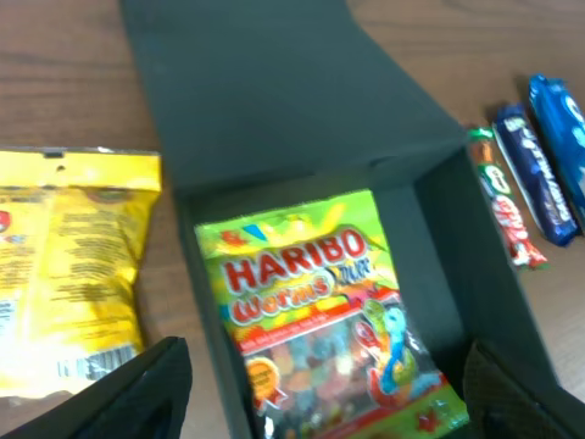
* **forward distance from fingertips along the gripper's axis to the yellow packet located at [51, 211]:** 13.6 cm
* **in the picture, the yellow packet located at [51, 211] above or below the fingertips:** above
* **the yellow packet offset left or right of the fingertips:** 15.9 cm left
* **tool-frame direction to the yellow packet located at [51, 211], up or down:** down
